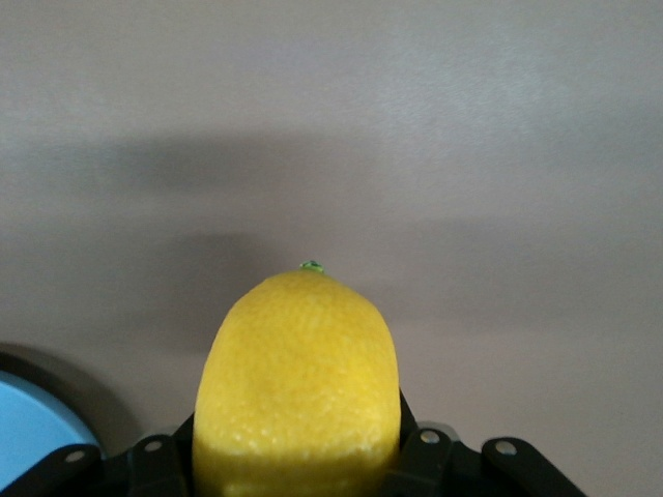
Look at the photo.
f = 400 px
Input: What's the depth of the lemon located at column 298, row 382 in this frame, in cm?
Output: Approximately 9.1 centimeters.
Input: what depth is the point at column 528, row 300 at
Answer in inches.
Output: Maybe 10.1 inches.
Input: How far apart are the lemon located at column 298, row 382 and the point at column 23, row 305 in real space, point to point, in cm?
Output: Roughly 24.5 centimeters.
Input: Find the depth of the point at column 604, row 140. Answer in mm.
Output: Looks like 230 millimeters.
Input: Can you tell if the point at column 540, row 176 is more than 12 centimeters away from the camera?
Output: Yep.
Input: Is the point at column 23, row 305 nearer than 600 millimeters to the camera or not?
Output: Yep.
